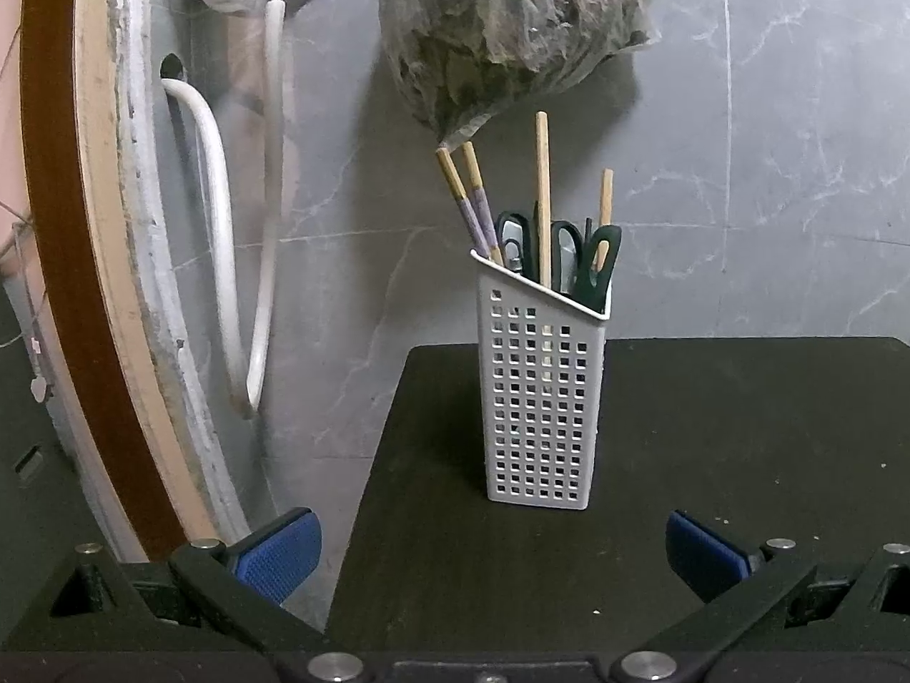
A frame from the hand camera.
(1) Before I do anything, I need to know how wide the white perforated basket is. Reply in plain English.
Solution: 7.4cm, roughly.
